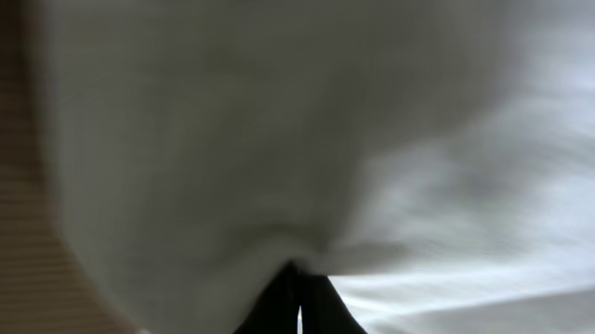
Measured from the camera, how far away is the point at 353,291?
105mm

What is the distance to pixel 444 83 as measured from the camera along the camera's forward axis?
2.96 inches

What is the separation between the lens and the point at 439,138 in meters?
0.082

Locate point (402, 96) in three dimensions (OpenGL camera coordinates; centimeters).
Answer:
(2.6, 1.8, -7.6)

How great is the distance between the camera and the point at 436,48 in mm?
71

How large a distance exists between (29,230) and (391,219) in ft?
0.327

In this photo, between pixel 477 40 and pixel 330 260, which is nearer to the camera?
pixel 477 40

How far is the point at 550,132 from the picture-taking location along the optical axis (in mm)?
83

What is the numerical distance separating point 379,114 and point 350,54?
17mm

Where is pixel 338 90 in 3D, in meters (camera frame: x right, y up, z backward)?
(0.010, 0.019, -0.075)

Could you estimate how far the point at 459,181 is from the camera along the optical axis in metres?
0.089

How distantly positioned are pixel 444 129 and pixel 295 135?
4.0 cm

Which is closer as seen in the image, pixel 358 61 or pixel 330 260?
pixel 358 61

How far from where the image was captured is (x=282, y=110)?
0.077 metres

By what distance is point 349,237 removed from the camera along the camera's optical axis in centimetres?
9.5

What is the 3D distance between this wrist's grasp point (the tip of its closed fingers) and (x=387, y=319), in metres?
0.045

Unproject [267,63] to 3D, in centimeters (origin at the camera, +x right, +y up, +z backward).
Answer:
(-0.8, 2.4, -7.0)

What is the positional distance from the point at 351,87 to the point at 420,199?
0.134 ft

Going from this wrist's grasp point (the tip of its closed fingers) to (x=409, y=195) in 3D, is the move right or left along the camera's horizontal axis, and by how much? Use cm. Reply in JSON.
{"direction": "right", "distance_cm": 3.4}

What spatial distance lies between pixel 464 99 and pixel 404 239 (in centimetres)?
4.6

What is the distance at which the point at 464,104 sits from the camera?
78 millimetres

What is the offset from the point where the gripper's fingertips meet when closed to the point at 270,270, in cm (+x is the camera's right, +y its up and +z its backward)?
(-0.9, 0.0, -0.3)

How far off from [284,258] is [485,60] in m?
0.078

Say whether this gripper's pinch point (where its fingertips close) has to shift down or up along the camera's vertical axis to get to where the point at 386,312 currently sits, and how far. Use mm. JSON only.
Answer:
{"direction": "down", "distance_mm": 20}
